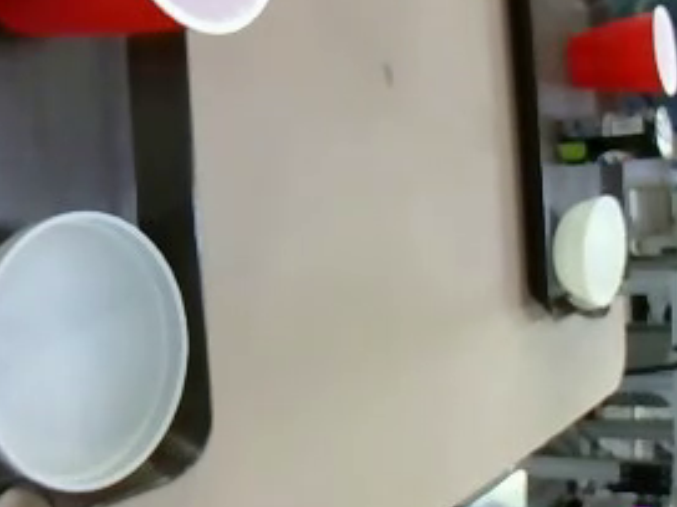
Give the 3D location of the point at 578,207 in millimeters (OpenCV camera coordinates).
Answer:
(255, -49, 937)

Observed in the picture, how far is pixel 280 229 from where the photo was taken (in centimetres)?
58.3

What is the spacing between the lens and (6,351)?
36.9 cm

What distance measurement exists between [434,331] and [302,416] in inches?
7.50

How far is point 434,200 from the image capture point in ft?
2.508

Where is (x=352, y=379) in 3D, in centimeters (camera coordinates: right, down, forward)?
(1.0, 9.2, 65.5)

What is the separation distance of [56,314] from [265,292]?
194 mm

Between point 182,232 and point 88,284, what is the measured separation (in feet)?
0.264

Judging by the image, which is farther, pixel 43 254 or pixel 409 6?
pixel 409 6

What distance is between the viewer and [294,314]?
0.594 m

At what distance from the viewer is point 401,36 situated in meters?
0.719

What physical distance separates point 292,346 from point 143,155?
184 mm

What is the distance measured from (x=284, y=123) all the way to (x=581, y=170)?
1.661 feet

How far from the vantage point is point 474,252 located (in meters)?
0.836

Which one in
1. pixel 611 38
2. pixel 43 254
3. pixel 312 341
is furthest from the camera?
pixel 611 38

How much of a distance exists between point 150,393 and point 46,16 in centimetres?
17.8

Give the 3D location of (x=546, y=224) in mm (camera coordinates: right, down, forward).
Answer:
(213, -29, 907)

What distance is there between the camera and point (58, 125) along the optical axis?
1.382 ft

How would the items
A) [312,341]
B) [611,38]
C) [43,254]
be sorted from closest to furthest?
1. [43,254]
2. [312,341]
3. [611,38]

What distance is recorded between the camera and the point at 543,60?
0.923m

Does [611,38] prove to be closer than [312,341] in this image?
No

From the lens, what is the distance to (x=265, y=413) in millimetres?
566
